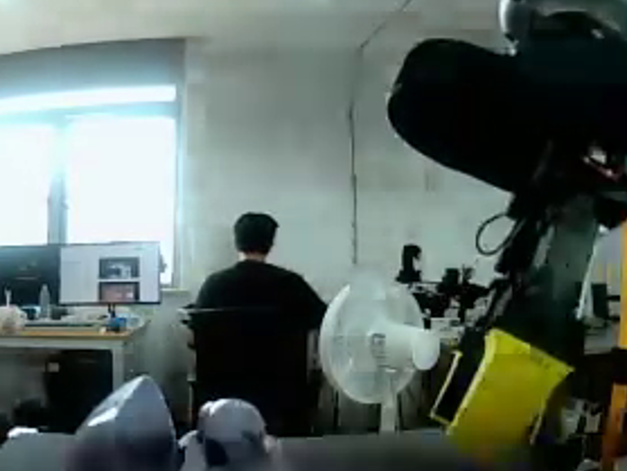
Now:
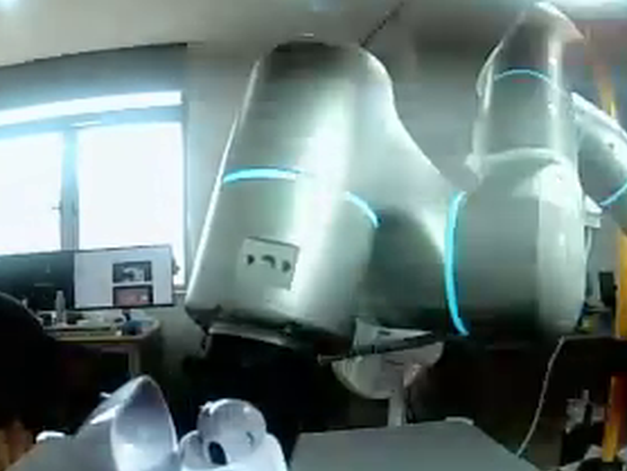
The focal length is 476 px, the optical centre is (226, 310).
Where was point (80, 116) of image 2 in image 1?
[74, 108]
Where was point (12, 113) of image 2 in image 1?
[5, 103]
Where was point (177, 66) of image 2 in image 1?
[174, 61]
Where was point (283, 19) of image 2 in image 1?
[283, 16]
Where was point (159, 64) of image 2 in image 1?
[156, 58]
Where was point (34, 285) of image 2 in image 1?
[19, 278]
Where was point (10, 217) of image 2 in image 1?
out of view
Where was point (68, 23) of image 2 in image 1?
[65, 13]
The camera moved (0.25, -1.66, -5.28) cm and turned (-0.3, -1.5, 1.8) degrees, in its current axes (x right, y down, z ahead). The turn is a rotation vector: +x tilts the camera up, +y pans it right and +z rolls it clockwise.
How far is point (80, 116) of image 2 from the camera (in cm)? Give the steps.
In image 1: (74, 108)
Lens distortion: too large to triangulate
Estimated depth ~ 287.2 cm
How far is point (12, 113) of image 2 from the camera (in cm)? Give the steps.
In image 1: (5, 103)
Lens distortion: too large to triangulate
Estimated depth ~ 288.5 cm
